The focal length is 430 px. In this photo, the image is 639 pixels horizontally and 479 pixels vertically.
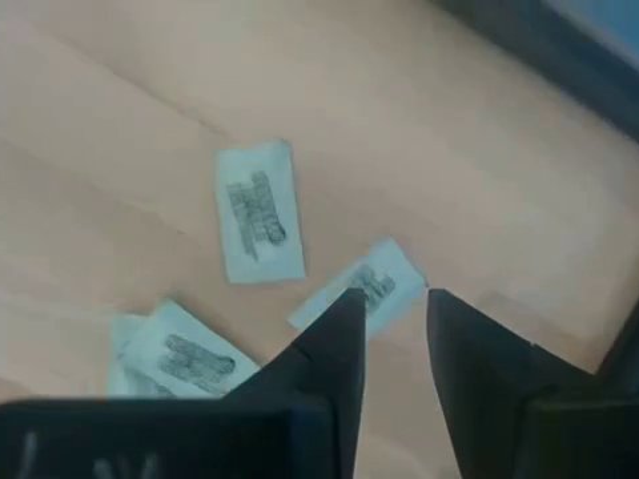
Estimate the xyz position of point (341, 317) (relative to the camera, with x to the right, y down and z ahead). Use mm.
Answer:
(4, 15, 84)

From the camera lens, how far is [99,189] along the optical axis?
0.19 m

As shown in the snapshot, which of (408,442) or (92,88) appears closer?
(92,88)

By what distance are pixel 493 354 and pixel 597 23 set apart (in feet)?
0.68

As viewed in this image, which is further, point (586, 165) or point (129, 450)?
point (586, 165)

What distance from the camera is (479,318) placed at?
0.08 metres

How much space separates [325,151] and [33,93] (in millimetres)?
125

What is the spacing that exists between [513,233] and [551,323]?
5.6 centimetres

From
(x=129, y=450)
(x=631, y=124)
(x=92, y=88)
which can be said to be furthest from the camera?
(x=631, y=124)

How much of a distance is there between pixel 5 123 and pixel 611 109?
279mm

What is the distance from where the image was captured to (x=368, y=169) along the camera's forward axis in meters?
0.20

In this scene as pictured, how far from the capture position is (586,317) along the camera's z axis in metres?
0.23

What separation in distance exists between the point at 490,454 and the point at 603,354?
0.21 m

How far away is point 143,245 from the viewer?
0.651 feet

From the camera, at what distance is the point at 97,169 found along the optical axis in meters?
0.19

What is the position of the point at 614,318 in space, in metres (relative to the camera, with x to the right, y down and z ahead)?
(0.163, 0.044, 0.227)

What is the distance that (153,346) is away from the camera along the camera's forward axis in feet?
0.67

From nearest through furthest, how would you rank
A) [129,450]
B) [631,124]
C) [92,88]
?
[129,450] → [92,88] → [631,124]

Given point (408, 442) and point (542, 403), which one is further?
point (408, 442)

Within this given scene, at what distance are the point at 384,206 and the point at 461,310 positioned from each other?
0.12 m

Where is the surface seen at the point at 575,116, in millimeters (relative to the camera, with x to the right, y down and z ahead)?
(131, -63, 210)

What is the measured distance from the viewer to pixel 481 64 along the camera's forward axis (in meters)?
0.20

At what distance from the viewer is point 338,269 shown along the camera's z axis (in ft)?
0.68
